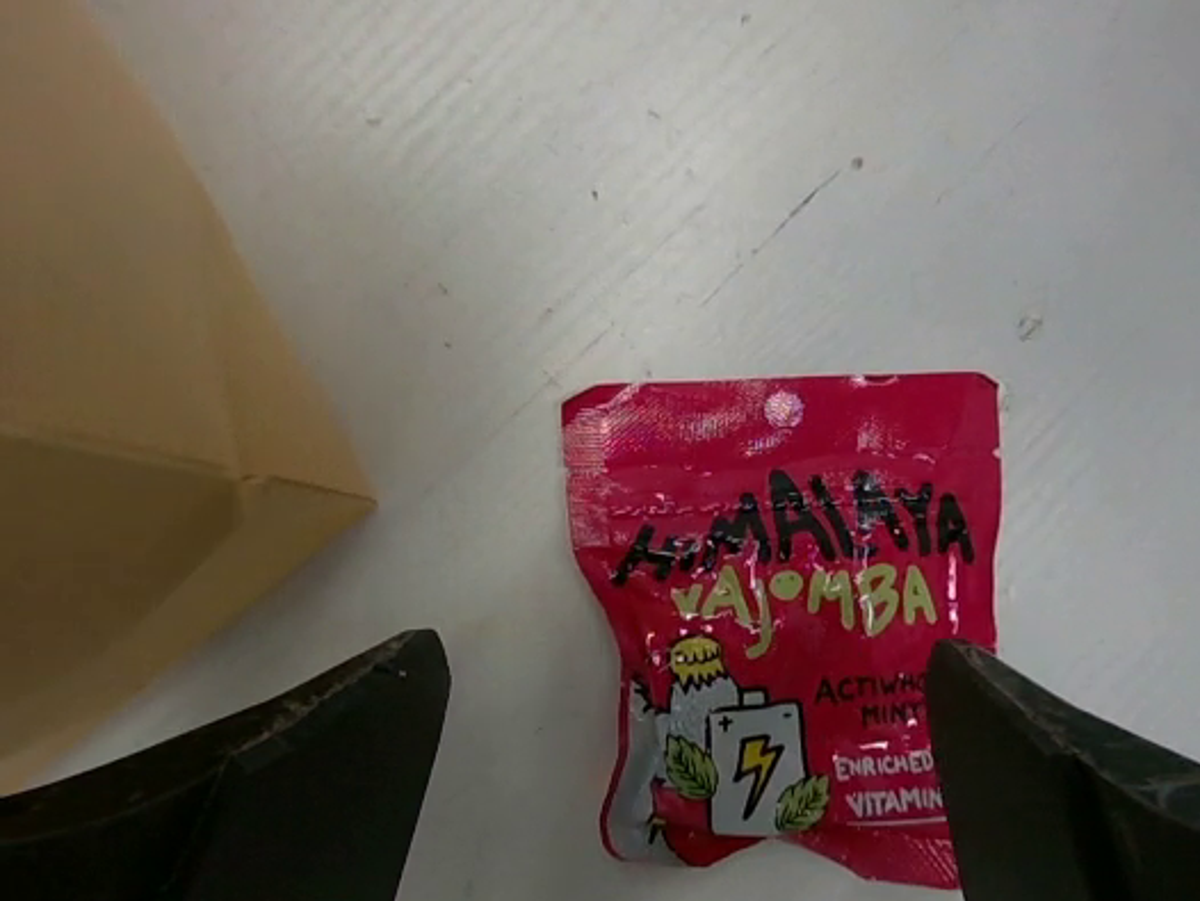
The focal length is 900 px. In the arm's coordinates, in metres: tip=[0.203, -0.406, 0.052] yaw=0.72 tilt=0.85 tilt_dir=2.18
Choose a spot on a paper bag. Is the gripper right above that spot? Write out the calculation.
Paper bag: pixel (179, 468)
Where the gripper would land: (670, 638)
Error right in the image ≈ -0.063 m
Error up in the image ≈ 0.028 m
Image right, in the arm's axes = (cos(yaw), sin(yaw)) = (cos(0.72), sin(0.72)) = (0.752, 0.659)
Image up, in the arm's axes = (-sin(yaw), cos(yaw)) = (-0.659, 0.752)
Move = error right * image right + error up * image up = -0.063 * (0.752, 0.659) + 0.028 * (-0.659, 0.752) = (-0.066, -0.020) m
Goal = tip + move = (0.203, -0.406) + (-0.066, -0.020) = (0.137, -0.426) m
Length of the move = sqrt((-0.066)^2 + (-0.020)^2) = 0.069 m
Lined up (within 0.02 m)? 0.069 >= 0.02, so no
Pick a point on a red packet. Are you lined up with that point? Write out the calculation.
Red packet: pixel (783, 537)
Where the gripper would land: (670, 638)
Error right in the image ≈ 0.022 m
Error up in the image ≈ 0.019 m
Image right, in the arm's axes = (cos(yaw), sin(yaw)) = (cos(0.72), sin(0.72)) = (0.752, 0.659)
Image up, in the arm's axes = (-sin(yaw), cos(yaw)) = (-0.659, 0.752)
Move = error right * image right + error up * image up = 0.022 * (0.752, 0.659) + 0.019 * (-0.659, 0.752) = (0.004, 0.029) m
Goal = tip + move = (0.203, -0.406) + (0.004, 0.029) = (0.207, -0.377) m
Length of the move = sqrt(0.004^2 + 0.029^2) = 0.029 m
Lined up (within 0.02 m)? 0.029 >= 0.02, so no
